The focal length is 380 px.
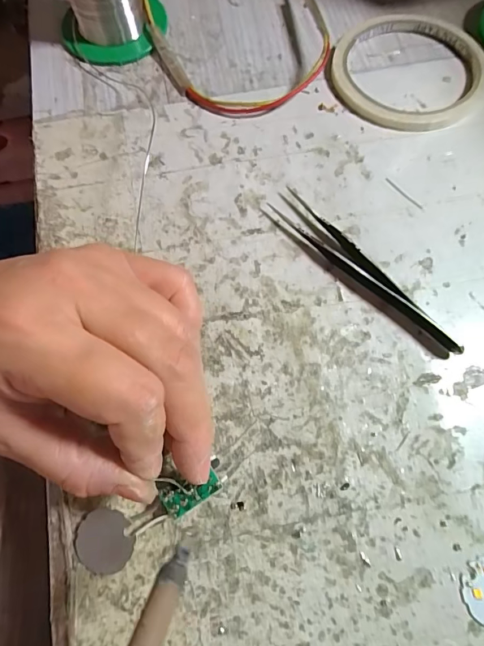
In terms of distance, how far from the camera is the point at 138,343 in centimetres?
12.2

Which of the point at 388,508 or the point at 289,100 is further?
the point at 289,100

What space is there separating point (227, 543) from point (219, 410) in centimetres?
5.4

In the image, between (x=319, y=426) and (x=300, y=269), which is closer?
(x=319, y=426)

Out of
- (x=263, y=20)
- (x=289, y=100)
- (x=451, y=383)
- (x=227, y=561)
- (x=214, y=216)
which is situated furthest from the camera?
(x=263, y=20)

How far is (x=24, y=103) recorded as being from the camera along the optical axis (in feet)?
1.893

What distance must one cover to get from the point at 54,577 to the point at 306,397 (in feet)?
0.425

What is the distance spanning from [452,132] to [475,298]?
0.341 feet

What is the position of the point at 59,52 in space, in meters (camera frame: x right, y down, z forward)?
(-0.119, -0.176, 0.248)

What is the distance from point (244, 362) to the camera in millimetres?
181

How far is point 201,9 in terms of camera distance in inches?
10.15

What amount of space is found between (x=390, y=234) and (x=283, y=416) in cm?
11.2

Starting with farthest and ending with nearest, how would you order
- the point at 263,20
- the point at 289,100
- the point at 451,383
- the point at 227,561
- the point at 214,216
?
the point at 263,20
the point at 289,100
the point at 214,216
the point at 451,383
the point at 227,561

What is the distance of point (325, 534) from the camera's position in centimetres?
16.0

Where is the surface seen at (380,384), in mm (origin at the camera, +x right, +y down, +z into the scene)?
(65, 29, 178)

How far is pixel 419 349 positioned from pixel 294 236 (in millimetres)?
84

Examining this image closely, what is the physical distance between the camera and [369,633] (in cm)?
14.8

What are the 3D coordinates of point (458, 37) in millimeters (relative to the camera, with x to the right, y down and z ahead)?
(137, -180, 242)

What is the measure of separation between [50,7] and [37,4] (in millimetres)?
10

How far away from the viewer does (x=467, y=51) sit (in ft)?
0.782

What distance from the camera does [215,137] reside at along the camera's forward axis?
22.3cm

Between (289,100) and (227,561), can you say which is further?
(289,100)

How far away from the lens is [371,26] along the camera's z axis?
24.8cm
